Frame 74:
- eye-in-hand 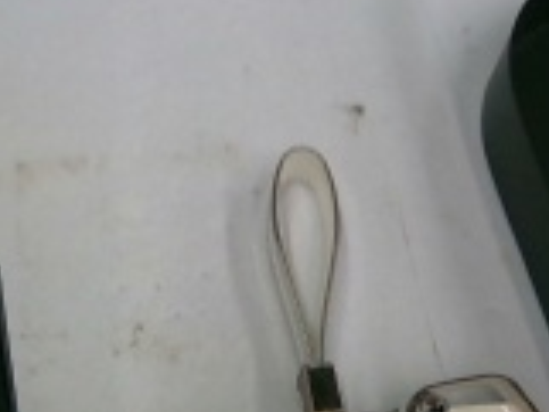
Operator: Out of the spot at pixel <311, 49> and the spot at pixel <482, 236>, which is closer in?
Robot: the spot at pixel <482, 236>
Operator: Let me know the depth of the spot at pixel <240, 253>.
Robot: ~23.8 centimetres
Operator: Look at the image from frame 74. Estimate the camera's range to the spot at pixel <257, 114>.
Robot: ~27.3 centimetres
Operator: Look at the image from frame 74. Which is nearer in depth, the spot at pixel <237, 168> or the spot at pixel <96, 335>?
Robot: the spot at pixel <96, 335>
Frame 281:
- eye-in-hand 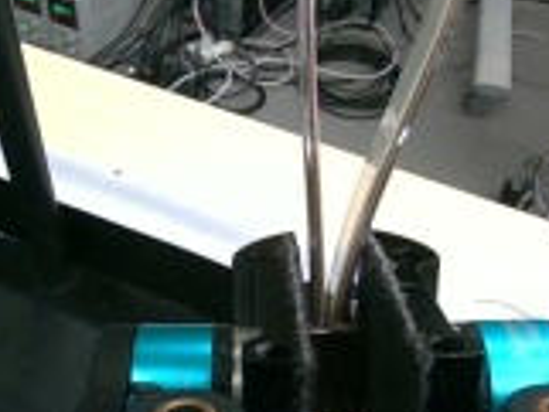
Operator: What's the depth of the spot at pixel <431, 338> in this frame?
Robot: ~8.2 centimetres
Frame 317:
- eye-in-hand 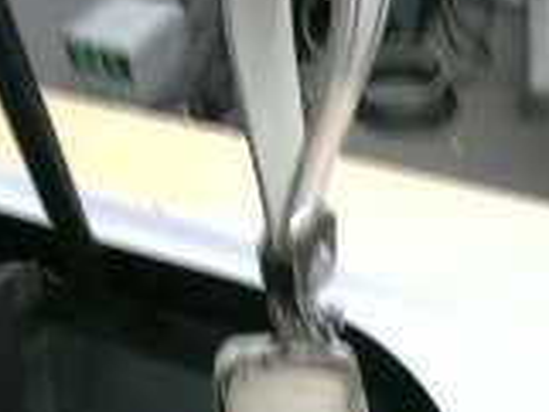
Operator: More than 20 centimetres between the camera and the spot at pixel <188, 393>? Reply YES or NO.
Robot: YES
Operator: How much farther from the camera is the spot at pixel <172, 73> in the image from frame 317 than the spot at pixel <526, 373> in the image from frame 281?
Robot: 149.5 centimetres
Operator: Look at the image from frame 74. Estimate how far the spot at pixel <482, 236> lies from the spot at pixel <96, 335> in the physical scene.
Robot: ~12.9 centimetres
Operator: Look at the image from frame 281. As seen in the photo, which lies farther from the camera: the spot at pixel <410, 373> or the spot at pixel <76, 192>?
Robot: the spot at pixel <76, 192>
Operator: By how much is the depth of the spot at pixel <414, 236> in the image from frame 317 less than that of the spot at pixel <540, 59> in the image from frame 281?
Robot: 148.1 centimetres
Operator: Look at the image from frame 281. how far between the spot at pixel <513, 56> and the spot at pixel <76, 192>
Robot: ~167.2 centimetres
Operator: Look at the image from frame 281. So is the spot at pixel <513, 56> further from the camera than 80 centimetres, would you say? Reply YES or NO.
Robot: YES
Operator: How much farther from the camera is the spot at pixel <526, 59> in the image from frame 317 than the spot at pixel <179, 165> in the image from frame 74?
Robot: 150.0 centimetres
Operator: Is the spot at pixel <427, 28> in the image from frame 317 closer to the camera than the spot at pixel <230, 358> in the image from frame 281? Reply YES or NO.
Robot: NO
